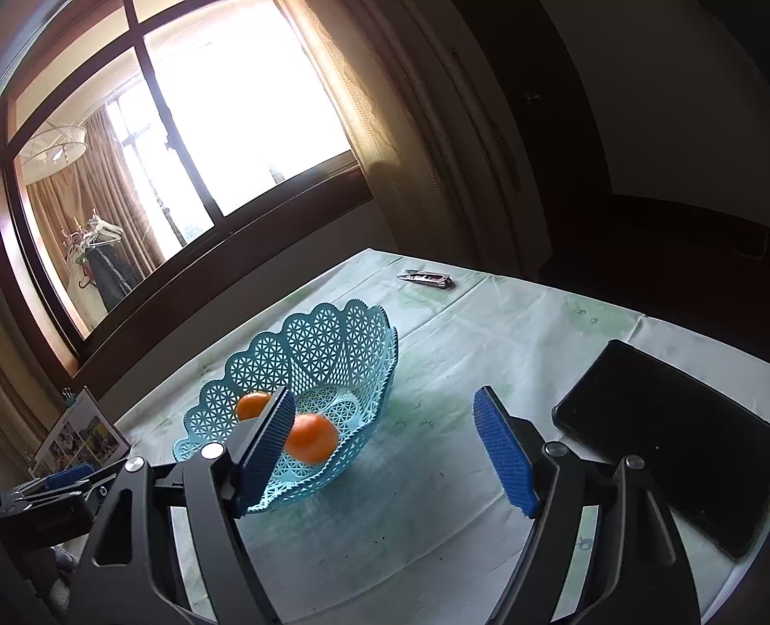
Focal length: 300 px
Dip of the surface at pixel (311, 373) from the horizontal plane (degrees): 36
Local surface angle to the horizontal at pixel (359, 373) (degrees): 36
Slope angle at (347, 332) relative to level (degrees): 53
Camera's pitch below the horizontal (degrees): 27
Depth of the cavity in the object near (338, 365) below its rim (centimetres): 5
